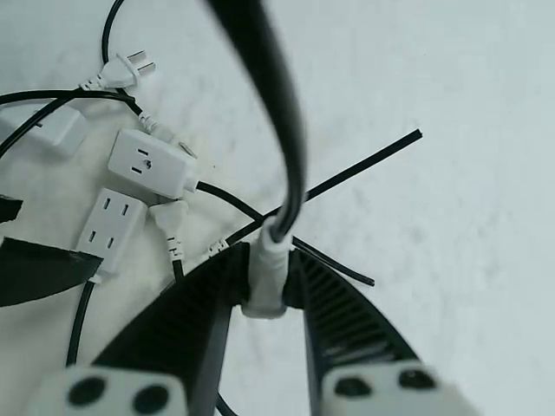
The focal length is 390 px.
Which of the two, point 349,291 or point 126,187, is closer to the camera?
point 349,291

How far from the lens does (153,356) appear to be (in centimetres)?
8.4

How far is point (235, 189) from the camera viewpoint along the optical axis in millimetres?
268

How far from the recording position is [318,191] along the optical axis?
0.881 ft

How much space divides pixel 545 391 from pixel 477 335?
51mm

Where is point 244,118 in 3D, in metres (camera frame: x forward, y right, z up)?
(0.281, -0.020, 0.060)

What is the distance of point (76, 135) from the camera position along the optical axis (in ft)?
0.880

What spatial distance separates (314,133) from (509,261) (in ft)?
0.503

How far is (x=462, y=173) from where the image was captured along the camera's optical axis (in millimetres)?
272

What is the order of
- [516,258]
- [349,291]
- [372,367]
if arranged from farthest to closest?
[516,258] → [349,291] → [372,367]

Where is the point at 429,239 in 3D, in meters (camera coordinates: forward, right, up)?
(0.261, 0.104, -0.025)

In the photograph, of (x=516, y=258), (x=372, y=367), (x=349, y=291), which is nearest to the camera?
(x=372, y=367)

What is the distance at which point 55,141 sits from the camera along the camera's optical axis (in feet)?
0.841

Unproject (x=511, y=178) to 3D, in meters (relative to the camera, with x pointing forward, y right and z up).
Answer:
(0.271, 0.163, 0.016)

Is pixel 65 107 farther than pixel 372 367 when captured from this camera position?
Yes

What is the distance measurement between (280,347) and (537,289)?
0.168 meters

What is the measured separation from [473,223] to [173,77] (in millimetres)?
233

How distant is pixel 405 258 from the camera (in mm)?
258

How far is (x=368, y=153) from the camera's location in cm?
27.6

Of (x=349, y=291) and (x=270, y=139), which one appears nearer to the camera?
(x=349, y=291)

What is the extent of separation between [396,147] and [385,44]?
84 millimetres

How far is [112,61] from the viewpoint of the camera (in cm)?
27.7

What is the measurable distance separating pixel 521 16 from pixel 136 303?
1.160ft
